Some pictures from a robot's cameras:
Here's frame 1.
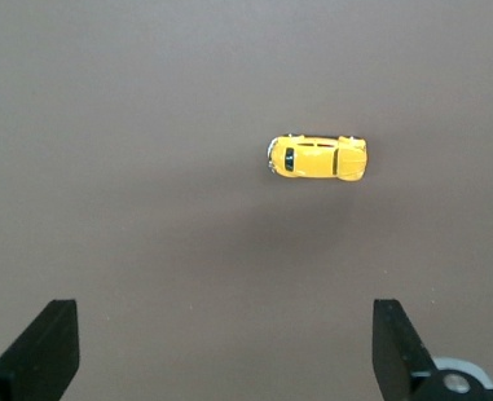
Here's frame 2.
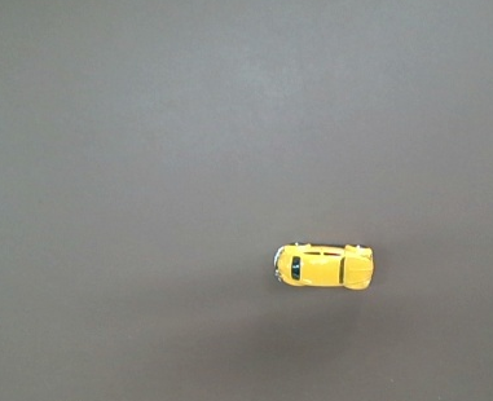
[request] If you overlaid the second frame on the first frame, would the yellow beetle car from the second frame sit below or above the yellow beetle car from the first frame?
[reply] Below.
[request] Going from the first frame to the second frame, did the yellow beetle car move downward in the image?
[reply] Yes.
